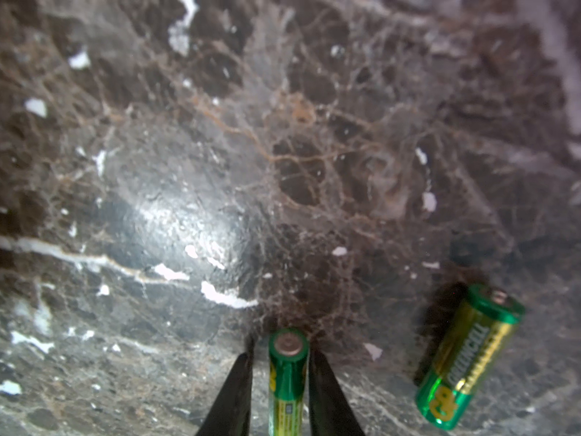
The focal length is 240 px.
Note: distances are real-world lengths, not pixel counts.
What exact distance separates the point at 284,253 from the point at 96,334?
0.088 metres

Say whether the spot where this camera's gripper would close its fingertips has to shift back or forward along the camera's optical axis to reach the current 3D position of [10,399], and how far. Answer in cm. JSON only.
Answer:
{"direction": "forward", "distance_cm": 2.0}

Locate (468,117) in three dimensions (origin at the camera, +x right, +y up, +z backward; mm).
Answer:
(46, 24, -67)

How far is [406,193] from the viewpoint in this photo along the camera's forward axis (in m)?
0.073

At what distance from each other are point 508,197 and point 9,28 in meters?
0.144

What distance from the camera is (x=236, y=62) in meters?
0.064

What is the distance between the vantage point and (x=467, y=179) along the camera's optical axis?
7.2 cm

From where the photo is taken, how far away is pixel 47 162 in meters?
0.074

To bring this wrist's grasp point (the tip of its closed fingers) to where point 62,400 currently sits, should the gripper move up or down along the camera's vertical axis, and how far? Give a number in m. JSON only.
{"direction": "down", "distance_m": 0.031}

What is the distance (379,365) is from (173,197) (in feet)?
0.310

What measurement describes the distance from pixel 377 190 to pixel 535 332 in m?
0.074

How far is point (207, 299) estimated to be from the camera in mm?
88

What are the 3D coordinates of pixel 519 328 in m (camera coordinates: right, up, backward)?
(0.078, -0.035, -0.087)

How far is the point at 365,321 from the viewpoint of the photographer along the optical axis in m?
0.088

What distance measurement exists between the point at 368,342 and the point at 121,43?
116 mm

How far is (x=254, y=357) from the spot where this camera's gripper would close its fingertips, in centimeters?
1.1

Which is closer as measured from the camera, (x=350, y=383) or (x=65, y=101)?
(x=65, y=101)

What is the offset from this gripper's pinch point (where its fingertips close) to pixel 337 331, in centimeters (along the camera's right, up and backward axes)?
(2.1, 1.4, 0.4)

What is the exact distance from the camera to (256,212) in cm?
7.7

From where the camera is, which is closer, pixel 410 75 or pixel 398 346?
pixel 410 75

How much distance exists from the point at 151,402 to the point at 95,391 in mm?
28

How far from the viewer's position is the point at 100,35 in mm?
63

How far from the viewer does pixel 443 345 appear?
0.274 ft

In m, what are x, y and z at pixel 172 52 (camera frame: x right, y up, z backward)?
(-0.031, 0.041, -0.064)
